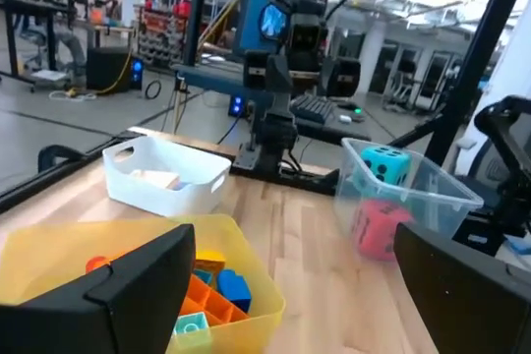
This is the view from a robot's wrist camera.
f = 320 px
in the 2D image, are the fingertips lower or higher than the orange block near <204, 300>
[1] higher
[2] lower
[1] higher

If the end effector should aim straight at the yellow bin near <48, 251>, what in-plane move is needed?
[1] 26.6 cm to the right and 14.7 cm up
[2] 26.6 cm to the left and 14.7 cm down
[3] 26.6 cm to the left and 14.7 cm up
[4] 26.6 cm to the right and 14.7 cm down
[2] 26.6 cm to the left and 14.7 cm down

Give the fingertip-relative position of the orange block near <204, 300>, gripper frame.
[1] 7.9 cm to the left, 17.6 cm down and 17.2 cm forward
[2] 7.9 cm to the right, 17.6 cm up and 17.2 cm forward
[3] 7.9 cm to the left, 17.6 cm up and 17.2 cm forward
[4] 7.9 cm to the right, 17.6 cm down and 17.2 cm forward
[1] 7.9 cm to the left, 17.6 cm down and 17.2 cm forward

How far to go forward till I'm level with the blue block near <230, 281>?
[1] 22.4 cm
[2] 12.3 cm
[1] 22.4 cm

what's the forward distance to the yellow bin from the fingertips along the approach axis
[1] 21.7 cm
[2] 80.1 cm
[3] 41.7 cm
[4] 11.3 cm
[1] 21.7 cm

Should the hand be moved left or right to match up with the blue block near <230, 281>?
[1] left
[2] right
[1] left

